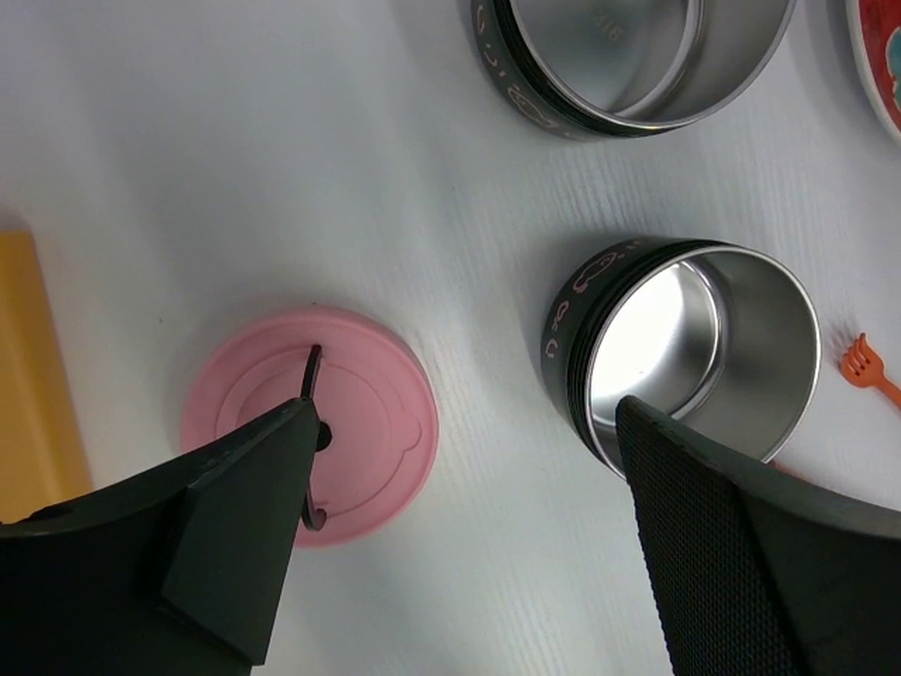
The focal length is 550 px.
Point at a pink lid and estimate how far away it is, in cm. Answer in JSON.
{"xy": [373, 397], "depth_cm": 26.9}
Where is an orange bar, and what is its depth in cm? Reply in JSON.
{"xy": [42, 454], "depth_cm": 23.8}
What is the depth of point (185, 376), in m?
0.266
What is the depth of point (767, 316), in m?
0.272
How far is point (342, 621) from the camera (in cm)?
31.6
